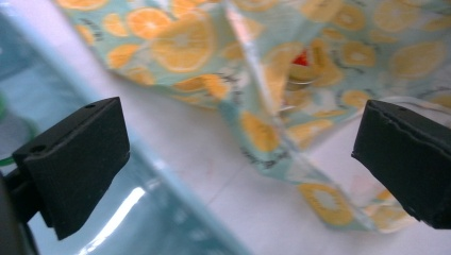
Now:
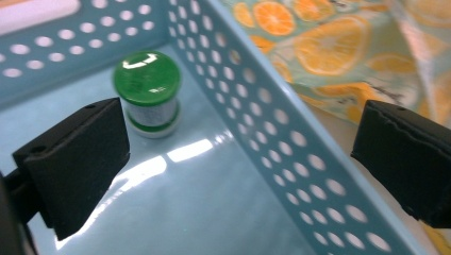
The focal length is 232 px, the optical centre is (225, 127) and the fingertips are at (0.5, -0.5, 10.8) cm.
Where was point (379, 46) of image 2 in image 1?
[223, 35]
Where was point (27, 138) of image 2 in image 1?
out of view
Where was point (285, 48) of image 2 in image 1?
[141, 51]
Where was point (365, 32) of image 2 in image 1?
[208, 24]
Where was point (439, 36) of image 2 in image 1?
[257, 19]
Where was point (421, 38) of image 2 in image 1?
[244, 23]
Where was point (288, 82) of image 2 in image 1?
[151, 84]
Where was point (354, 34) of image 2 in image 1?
[200, 28]
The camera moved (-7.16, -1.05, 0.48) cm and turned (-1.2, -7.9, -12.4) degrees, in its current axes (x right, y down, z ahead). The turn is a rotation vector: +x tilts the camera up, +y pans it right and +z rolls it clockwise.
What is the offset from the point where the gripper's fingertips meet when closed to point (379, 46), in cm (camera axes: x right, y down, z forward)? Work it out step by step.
Same point in image 1: (223, 35)
Lens distortion: small
With the camera's turn undone = (223, 35) rotated by (1.2, 7.9, 12.4) degrees = (276, 33)
Shift in x = 276 - 379 = -103 px
Pixels from centre = 276 - 225 = 51 px
Depth = (focal length * move right - pixels from centre * move ahead) / shift = (232 * (-7.16) - 51 * 0.48) / (-103) = (-1661.12 - 24.48) / (-103) = -1685.6 / (-103) = 16.4 cm
Right of the camera = (x - centre x) * depth / focal length = (379 - 225) * 16.4 / 232 = 10.9 cm
Down from the camera = (y - centre y) * depth / focal length = (46 - 127) * 16.4 / 232 = -5.7 cm
From the fingertips = (right, down, depth) - fingertips = (10.9, -5.7, 16.4) - (0.5, -0.5, 10.8) = (10.4, -5.2, 5.6) cm
Would the fingertips close on that exact spot? no
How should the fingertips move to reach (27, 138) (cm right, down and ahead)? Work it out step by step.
Same point in image 1: out of view, so can't triangulate
Estimated depth: about 16.7 cm
Right of the camera: about -14.5 cm
Down from the camera: about 0.8 cm
From the fingertips = (right, down, depth) - fingertips = (-14.5, 0.8, 16.7) - (0.5, -0.5, 10.8) = (-15.0, 1.3, 5.9) cm
Would the fingertips close on that exact spot? no
